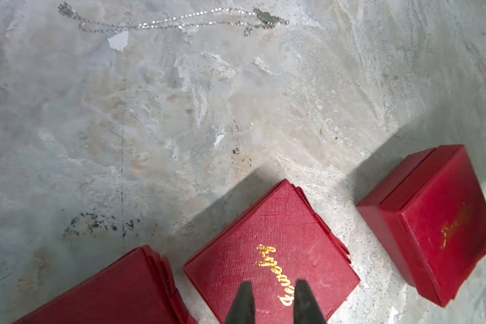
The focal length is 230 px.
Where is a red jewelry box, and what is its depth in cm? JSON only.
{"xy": [424, 211], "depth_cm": 17.2}
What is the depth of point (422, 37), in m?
0.28
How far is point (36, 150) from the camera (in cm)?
16.2
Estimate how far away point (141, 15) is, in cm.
20.2
